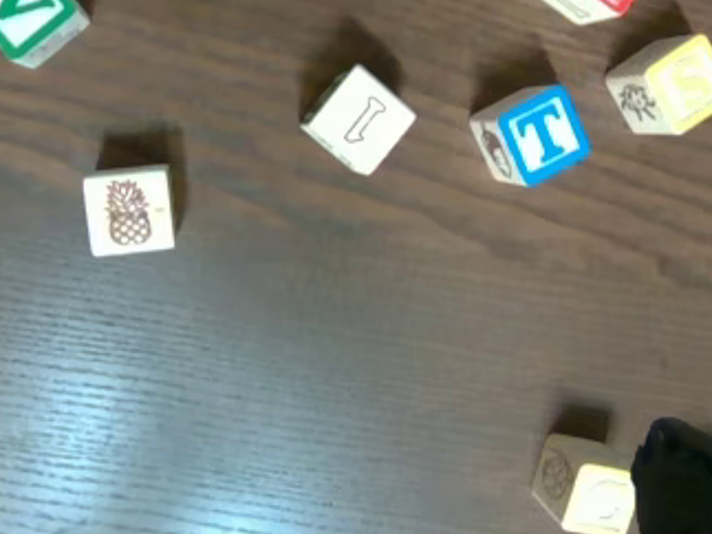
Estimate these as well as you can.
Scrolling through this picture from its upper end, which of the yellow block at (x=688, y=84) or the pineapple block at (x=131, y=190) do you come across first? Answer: the yellow block
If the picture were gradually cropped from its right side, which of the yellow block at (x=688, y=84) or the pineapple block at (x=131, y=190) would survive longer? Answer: the pineapple block
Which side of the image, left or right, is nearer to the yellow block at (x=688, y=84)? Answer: right
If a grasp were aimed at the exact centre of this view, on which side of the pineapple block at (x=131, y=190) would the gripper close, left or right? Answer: right
